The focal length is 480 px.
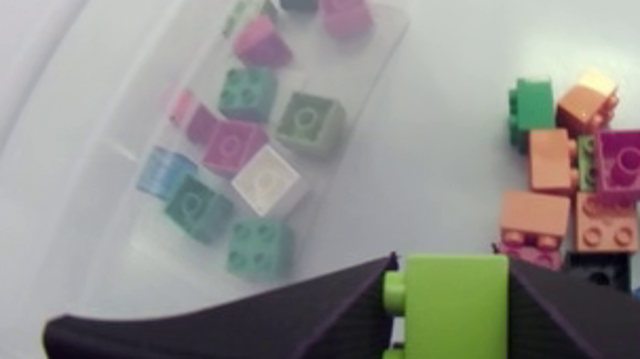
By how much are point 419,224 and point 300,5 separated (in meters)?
0.13

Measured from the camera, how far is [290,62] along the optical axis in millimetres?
197

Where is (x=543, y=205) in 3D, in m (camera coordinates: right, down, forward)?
(0.102, 0.014, 0.204)

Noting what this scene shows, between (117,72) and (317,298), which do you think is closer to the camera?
(317,298)

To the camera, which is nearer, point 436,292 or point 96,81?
point 436,292

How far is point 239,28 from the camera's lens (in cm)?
15.7

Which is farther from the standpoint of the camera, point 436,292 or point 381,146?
point 381,146

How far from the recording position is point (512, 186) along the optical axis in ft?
0.80

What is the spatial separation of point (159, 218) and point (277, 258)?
0.10 m

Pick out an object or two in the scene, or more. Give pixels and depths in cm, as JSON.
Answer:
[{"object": "lime green brick", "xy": [457, 332], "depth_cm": 8.3}]

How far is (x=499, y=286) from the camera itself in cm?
8.3

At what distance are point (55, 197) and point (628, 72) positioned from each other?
0.45 m

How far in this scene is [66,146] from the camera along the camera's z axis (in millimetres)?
400

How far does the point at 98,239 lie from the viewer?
116mm

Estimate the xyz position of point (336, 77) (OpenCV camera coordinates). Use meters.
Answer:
(0.008, -0.053, 0.244)

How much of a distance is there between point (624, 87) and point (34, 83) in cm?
57.2

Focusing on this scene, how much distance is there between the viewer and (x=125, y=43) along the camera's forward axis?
42.5 cm

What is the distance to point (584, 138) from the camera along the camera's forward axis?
21.8 centimetres
